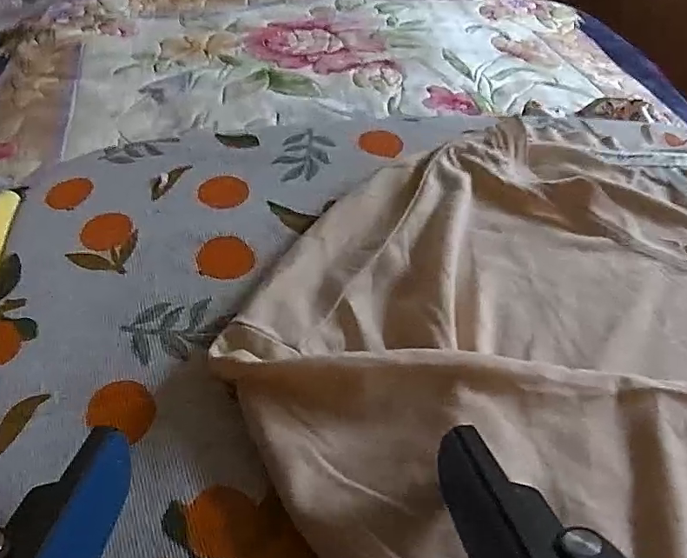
[INFO] the beige T-shirt at x=601, y=344 camera range: 160 millimeters
[INFO] depth to the point at x=629, y=401: 142 millimeters
[INFO] the point at x=145, y=518 depth estimate: 113 millimeters
